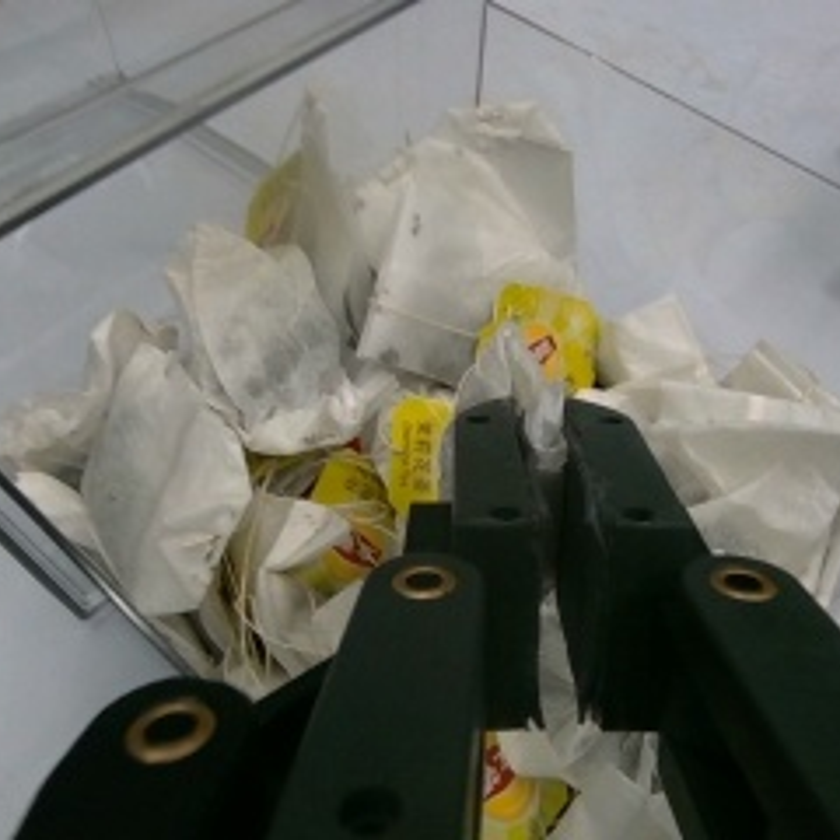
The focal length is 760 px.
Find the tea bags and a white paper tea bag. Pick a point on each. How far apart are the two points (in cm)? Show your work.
Tea bags: at (299, 351), depth: about 16.2 cm
White paper tea bag: at (516, 376), depth: about 12.2 cm
Offset in the image plane: about 4.4 cm
Depth offset = 16.2 - 12.2 = 4.0 cm
Total distance = sqrt(offset in the image plane^2 + depth offset^2) = sqrt(4.4^2 + 4.0^2) = 5.9 cm
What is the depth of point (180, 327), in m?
0.165
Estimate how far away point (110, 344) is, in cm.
16.1
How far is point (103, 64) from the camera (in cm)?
31.0
